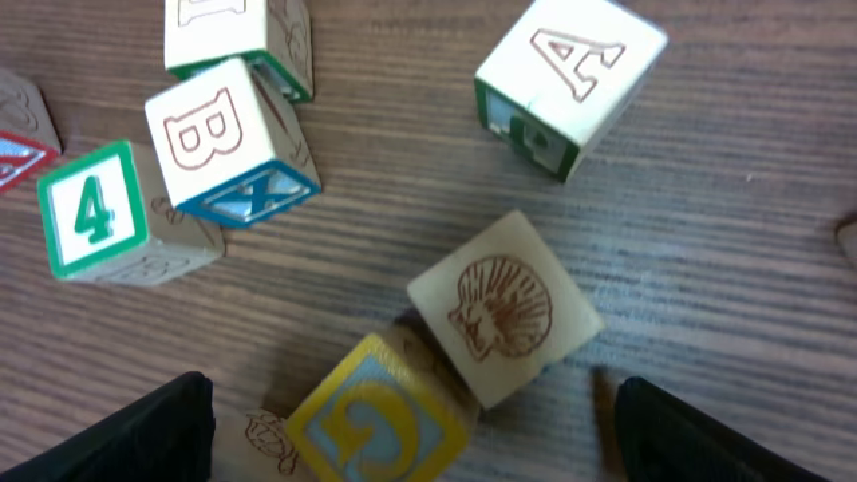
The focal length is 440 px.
**Could you check if the small pale wooden cube at (504,307) is to the left or right of the pale printed cube at (216,28) in this image?
(a) left
(b) right**
(b) right

**In this photo, which way must the pale printed cube at (216,28) travel vertically to reach the small pale wooden cube at (504,307): up or down?
(a) up
(b) down**
(b) down

